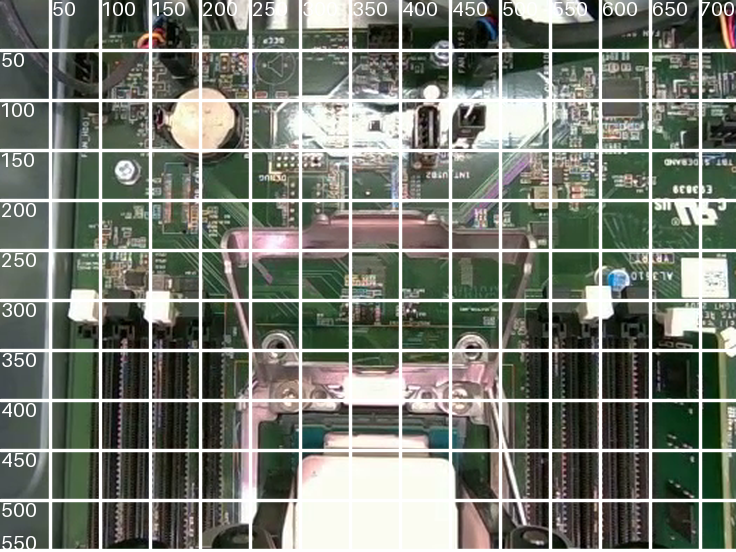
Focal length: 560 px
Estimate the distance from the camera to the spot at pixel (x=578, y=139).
Roughly 6 inches.
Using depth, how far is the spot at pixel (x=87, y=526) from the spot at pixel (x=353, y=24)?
Roughly 7 inches.
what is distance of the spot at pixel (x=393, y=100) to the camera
Roughly 6 inches.
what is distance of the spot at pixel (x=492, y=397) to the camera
Roughly 6 inches.
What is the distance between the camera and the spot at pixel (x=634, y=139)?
Roughly 6 inches.
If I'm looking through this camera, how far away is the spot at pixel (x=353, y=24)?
Roughly 7 inches.
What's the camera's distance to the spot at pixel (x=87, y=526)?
Roughly 6 inches.
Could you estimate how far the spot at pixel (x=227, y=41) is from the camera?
Roughly 6 inches.
